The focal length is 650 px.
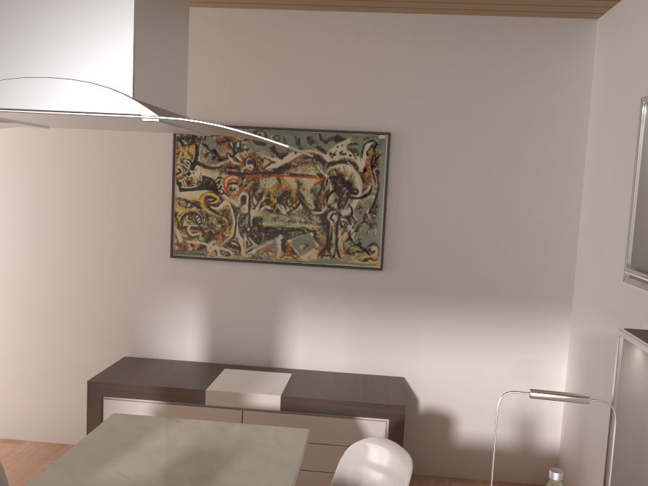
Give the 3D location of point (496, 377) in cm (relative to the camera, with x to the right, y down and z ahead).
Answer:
(101, 79, 379)

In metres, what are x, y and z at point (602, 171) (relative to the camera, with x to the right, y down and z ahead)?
(1.44, -0.37, 3.33)

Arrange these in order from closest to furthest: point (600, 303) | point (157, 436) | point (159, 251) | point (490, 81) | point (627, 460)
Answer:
point (627, 460) → point (157, 436) → point (600, 303) → point (490, 81) → point (159, 251)

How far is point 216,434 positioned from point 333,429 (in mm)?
1056

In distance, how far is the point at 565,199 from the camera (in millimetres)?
3666

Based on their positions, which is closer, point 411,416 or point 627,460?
point 627,460

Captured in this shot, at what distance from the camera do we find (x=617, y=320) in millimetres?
2995

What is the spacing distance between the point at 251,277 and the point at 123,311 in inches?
32.5

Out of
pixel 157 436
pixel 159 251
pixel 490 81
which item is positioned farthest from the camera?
pixel 159 251

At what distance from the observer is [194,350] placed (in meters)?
3.96

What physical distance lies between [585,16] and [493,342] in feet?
6.19

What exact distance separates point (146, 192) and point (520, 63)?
2298 mm

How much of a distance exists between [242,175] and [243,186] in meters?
0.06

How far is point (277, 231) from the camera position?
3.83m

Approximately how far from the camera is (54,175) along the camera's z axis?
3.95 metres

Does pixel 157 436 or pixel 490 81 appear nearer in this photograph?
pixel 157 436

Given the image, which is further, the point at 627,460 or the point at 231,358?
the point at 231,358

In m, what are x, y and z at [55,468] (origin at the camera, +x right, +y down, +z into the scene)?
(-0.87, 0.73, 2.11)

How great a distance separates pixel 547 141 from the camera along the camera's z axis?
3646 mm

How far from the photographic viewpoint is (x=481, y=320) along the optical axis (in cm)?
377

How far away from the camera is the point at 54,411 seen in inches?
161

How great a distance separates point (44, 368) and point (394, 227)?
2355mm

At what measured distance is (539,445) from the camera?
3.80 meters
